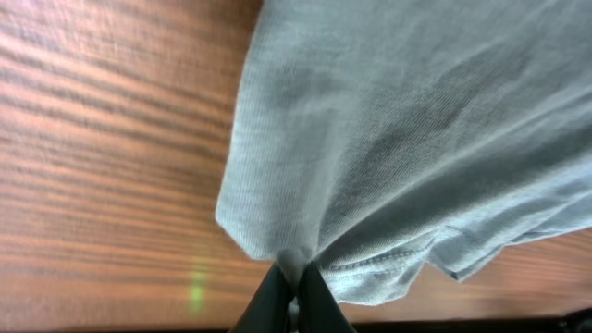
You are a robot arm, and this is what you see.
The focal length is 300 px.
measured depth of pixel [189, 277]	147 mm
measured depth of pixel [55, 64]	55 mm
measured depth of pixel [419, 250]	139 mm
